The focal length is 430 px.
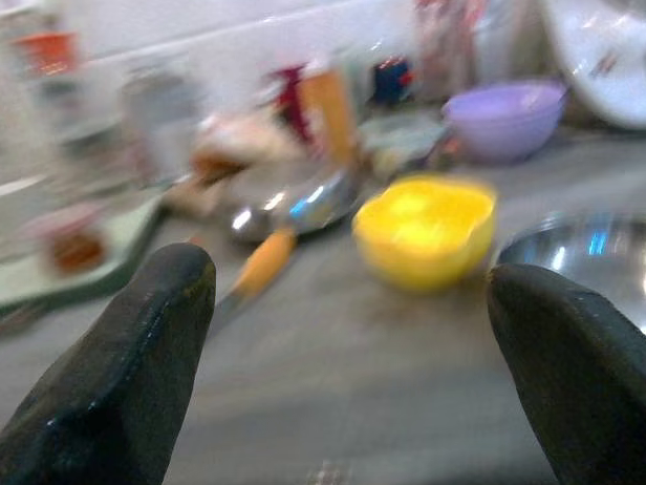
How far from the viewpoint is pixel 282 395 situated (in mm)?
267

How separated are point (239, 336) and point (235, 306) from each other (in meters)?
0.04

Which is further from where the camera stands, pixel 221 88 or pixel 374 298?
pixel 221 88

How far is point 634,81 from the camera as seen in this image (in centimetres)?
51.6

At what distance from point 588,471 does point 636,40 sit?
64.2 centimetres

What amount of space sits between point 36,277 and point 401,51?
617 millimetres

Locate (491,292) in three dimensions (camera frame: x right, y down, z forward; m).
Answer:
(0.040, 0.012, 0.101)

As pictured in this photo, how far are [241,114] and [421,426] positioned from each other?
465 mm

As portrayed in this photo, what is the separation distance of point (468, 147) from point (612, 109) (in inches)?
6.87

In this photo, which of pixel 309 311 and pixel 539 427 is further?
pixel 309 311

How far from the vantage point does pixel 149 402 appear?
0.07m

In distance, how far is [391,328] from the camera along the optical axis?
30.2 centimetres

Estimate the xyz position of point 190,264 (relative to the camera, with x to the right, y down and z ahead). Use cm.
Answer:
(-2.8, 0.4, 9.0)

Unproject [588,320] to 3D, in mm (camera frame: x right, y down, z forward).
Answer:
(43, 12, 68)

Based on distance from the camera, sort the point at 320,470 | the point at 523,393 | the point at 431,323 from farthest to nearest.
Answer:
the point at 431,323
the point at 320,470
the point at 523,393

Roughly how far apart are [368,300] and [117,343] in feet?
0.93

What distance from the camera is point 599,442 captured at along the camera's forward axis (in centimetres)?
6.4

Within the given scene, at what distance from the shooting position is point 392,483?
206 mm

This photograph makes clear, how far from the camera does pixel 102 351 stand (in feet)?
0.21

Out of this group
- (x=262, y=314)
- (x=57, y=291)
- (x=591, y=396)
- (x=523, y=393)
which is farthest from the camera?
(x=57, y=291)

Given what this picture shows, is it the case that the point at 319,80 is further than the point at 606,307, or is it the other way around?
the point at 319,80

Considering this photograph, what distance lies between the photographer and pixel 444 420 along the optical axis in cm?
22.7

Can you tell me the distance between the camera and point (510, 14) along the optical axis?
66.9cm
